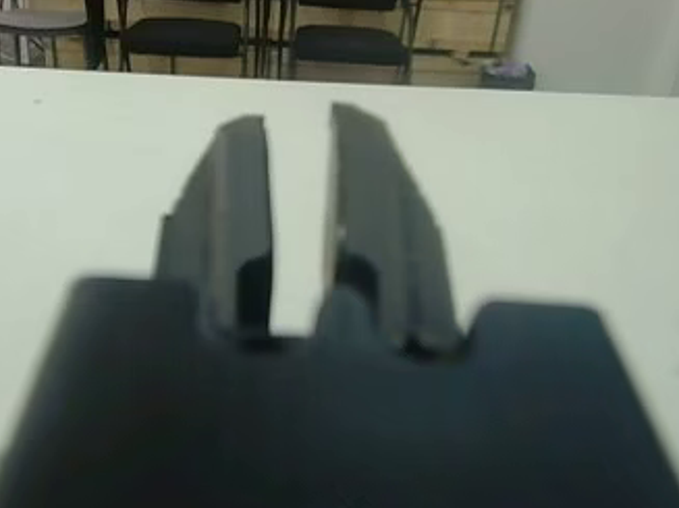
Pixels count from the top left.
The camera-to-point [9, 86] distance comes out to 55.6 centimetres.
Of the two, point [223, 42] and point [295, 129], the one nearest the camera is point [295, 129].
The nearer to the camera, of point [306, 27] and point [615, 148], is point [615, 148].
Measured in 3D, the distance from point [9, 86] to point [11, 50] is 211.3 centimetres.
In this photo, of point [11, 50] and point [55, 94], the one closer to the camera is point [55, 94].
